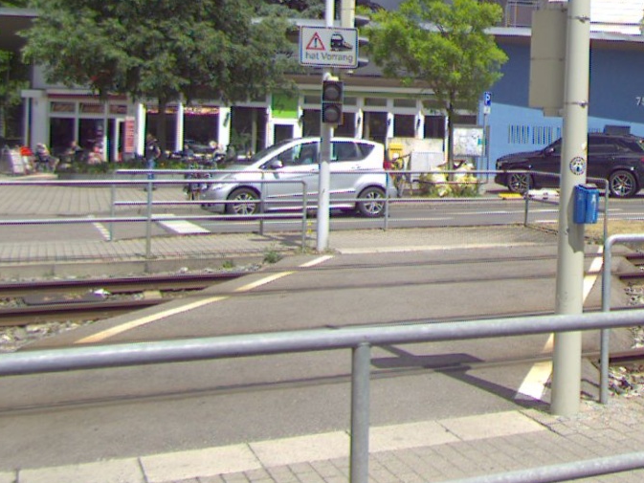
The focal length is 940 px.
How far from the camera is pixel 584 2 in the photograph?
4.86 metres

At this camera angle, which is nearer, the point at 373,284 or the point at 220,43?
the point at 373,284

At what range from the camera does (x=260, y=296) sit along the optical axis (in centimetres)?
867

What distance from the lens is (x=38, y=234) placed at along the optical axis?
14079 millimetres

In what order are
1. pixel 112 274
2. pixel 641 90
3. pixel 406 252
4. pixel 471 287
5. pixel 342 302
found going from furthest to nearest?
pixel 641 90
pixel 406 252
pixel 112 274
pixel 471 287
pixel 342 302

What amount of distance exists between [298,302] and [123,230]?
21.2ft

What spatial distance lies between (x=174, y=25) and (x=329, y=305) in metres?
22.4

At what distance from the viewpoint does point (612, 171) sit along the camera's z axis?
2549 centimetres

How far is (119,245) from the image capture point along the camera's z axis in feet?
41.1

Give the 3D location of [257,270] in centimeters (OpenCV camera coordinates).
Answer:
(-65, 29, 1054)

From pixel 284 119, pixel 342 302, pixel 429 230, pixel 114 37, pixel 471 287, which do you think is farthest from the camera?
pixel 284 119

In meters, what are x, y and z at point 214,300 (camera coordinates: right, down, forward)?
(-0.89, 0.48, 8.62)

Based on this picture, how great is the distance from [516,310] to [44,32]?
77.7 ft

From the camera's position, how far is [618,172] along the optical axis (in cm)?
2553

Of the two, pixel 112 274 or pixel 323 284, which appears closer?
pixel 323 284

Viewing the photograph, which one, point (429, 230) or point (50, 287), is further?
point (429, 230)

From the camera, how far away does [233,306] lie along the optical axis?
8327mm

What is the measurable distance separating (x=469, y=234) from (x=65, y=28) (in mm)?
19402

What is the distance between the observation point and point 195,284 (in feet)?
31.7

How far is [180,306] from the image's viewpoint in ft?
27.4

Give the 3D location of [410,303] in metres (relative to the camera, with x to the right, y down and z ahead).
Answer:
(0.77, 0.52, 8.16)

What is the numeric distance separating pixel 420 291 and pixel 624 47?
31404 millimetres

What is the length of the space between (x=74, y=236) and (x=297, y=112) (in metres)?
26.3
